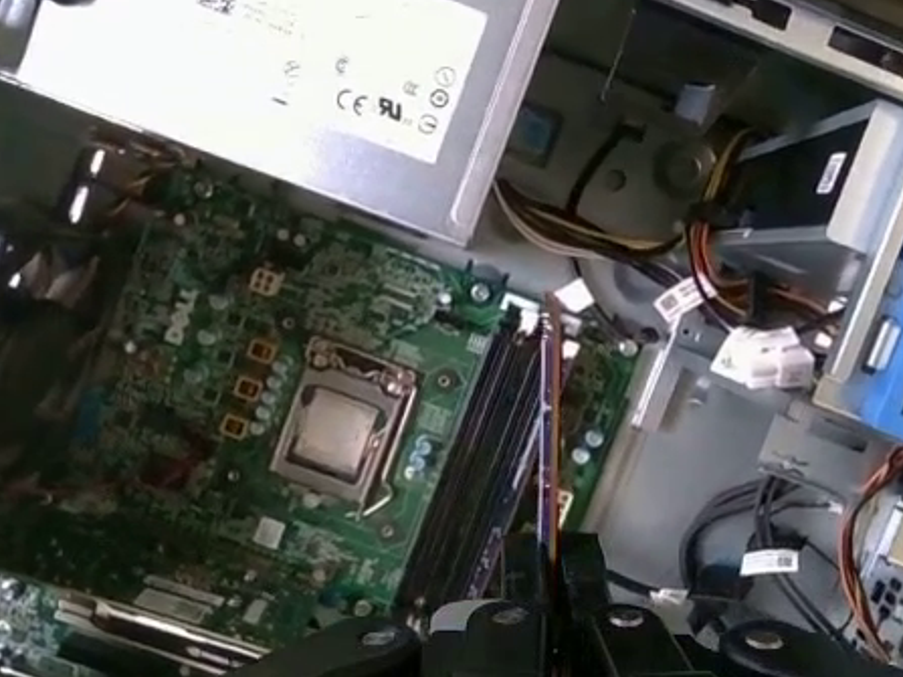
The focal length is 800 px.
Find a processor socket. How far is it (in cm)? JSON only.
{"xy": [352, 405], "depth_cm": 36.1}
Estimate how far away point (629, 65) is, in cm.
21.9
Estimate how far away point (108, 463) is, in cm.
36.5
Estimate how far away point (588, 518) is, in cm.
38.6
